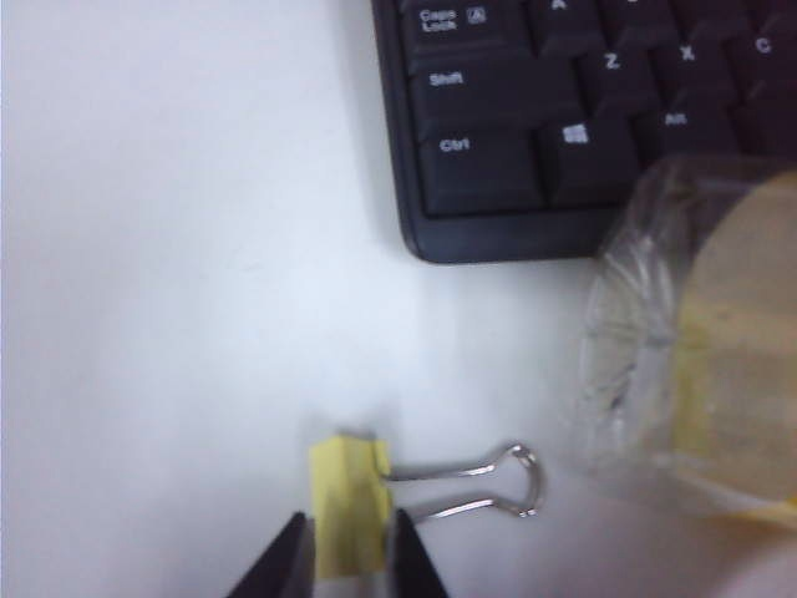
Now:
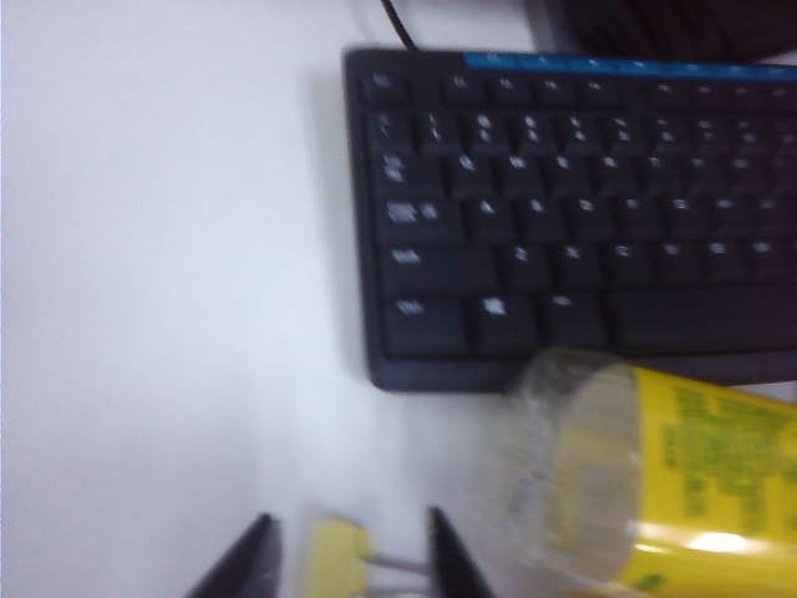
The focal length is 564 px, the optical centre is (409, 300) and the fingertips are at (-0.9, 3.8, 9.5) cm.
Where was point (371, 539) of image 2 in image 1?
[393, 450]
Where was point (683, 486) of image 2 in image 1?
out of view
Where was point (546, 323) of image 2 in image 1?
[651, 153]
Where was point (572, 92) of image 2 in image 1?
out of view
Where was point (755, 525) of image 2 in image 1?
out of view
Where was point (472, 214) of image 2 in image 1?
[537, 15]
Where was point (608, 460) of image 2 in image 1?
[774, 318]
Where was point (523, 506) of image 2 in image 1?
[628, 395]
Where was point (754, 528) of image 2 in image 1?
out of view
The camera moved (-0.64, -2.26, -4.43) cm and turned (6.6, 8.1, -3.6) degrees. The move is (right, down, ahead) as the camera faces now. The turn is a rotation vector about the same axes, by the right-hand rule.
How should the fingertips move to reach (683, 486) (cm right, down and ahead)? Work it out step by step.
Same point in image 1: out of view, so can't triangulate
Estimated depth ~ 12.7 cm
Right of the camera = (x - centre x) * depth / focal length = (683 - 409) * 12.7 / 564 = 6.2 cm
Down from the camera = (y - centre y) * depth / focal length = (486 - 300) * 12.7 / 564 = 4.2 cm
From the fingertips = (right, down, depth) - fingertips = (6.2, 4.2, 12.7) - (-0.9, 3.8, 9.5) = (7.1, 0.4, 3.2) cm
Between the fingers? no
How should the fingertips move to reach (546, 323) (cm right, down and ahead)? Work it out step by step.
Same point in image 1: (651, 153)
Lens distortion: small
Corrected for the turn = (651, 153) rotated by (-6.6, -8.1, 3.6) degrees = (564, 238)
Disparity in y = 238 - 323 = -85 px
Pixels from centre = 238 - 300 = -62 px
Depth = (focal length * move down - pixels from centre * move ahead) / disparity = (564 * (-2.26) - (-62) * (-4.43)) / (-85) = (-1274.64 - 274.66) / (-85) = -1549.3 / (-85) = 18.2 cm
Right of the camera = (x - centre x) * depth / focal length = (546 - 409) * 18.2 / 564 = 4.4 cm
Down from the camera = (y - centre y) * depth / focal length = (323 - 300) * 18.2 / 564 = 0.7 cm
From the fingertips = (right, down, depth) - fingertips = (4.4, 0.7, 18.2) - (-0.9, 3.8, 9.5) = (5.3, -3.1, 8.7) cm
Between the fingers? no
